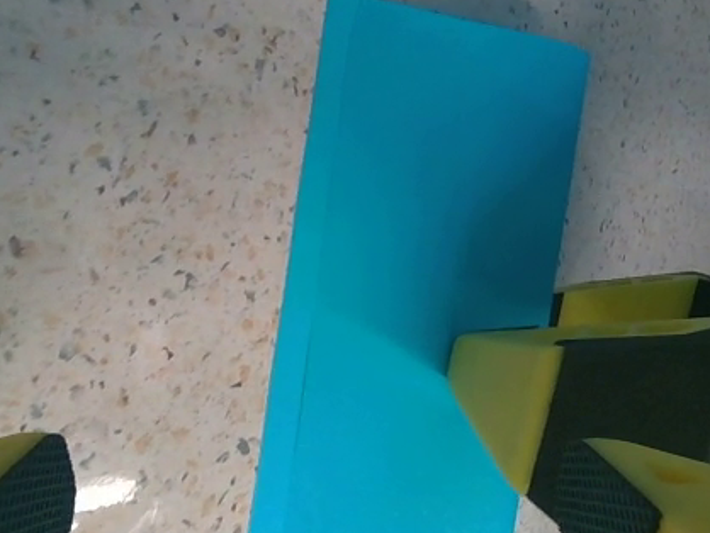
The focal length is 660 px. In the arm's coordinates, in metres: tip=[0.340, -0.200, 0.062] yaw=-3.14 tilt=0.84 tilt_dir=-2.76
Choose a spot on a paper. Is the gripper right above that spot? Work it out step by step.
Paper: pixel (425, 158)
Going straight down, the gripper lands at: (126, 364)
Error right in the image ≈ 0.080 m
Error up in the image ≈ 0.036 m
Image right, in the arm's axes = (cos(yaw), sin(yaw)) = (cos(-3.14), sin(-3.14)) = (-1.000, -0.002)
Image up, in the arm's axes = (-sin(yaw), cos(yaw)) = (0.002, -1.000)
Move = error right × image right + error up × image up = 0.080 × (-1.000, -0.002) + 0.036 × (0.002, -1.000) = (-0.080, -0.036) m
Target = tip + move = (0.340, -0.200) + (-0.080, -0.036) = (0.260, -0.236) m
Length of the move = √((-0.080)² + (-0.036)²) = 0.088 m
Lined up (within 0.02 m)? 0.088 ≥ 0.02, so no
